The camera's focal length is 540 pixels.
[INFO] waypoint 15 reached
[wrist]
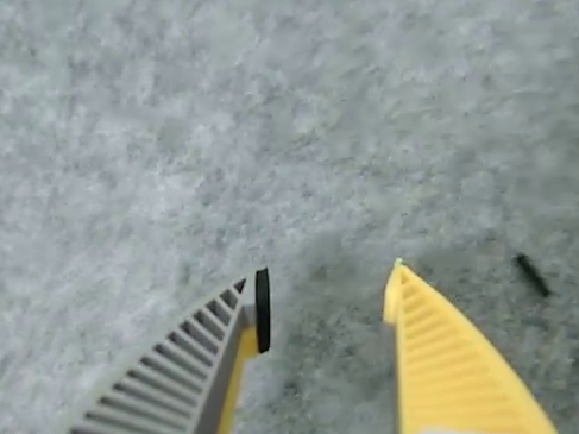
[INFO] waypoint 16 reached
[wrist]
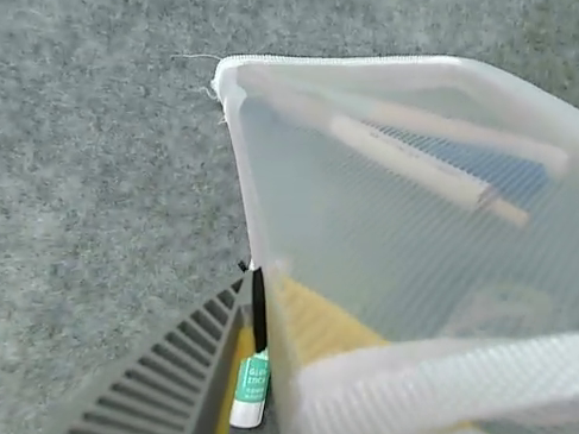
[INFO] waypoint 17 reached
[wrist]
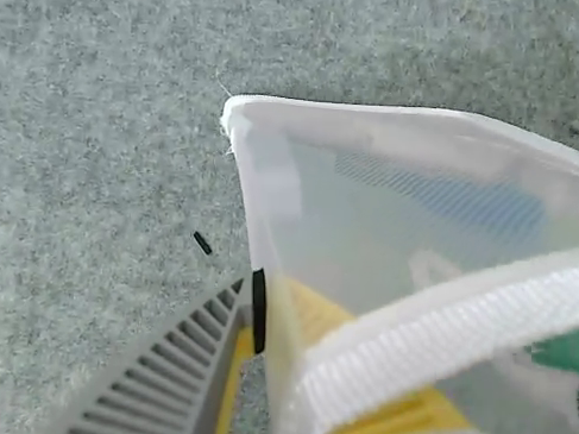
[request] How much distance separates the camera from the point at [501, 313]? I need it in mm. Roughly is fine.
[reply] Approx. 93 millimeters.
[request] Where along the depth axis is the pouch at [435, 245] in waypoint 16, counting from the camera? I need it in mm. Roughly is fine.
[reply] Approx. 185 millimeters.
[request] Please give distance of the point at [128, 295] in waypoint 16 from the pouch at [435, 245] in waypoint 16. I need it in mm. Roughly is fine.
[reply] Approx. 145 millimeters.
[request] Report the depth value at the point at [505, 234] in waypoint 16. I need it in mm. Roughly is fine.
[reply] Approx. 189 millimeters.
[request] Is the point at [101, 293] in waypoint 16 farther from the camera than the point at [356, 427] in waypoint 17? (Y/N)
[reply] Y.
